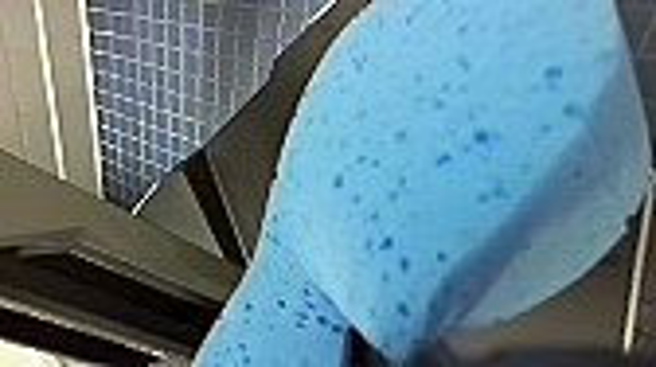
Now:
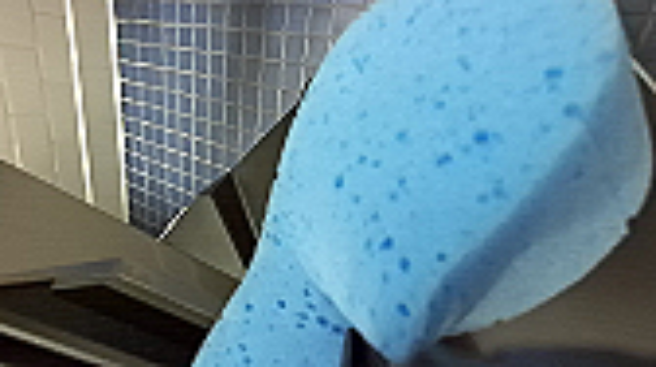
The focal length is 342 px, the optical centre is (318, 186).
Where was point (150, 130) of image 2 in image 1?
[122, 103]
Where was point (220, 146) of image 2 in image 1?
[196, 122]
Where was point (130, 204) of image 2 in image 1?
[106, 181]
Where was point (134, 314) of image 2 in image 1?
[103, 281]
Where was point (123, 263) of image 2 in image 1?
[88, 232]
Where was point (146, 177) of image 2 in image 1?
[121, 152]
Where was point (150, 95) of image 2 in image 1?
[123, 68]
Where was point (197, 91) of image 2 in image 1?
[169, 64]
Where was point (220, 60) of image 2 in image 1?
[195, 33]
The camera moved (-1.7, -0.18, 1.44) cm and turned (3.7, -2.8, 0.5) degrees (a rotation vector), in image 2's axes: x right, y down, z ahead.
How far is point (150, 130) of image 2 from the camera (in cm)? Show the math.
Match in image 1: (122, 103)
Lens distortion: small
Without the rotation = (122, 103) rotated by (-3.7, 2.8, -0.5) degrees = (145, 129)
Disparity in x = 145 - 150 = -5 px, too small to triangulate
Estimated depth ~ 95.2 cm
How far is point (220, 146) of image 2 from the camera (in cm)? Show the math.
Match in image 1: (196, 122)
Lens distortion: small
Without the rotation = (196, 122) rotated by (-3.7, 2.8, -0.5) degrees = (215, 146)
Disparity in x = 215 - 220 = -5 px, too small to triangulate
Estimated depth ~ 81.8 cm
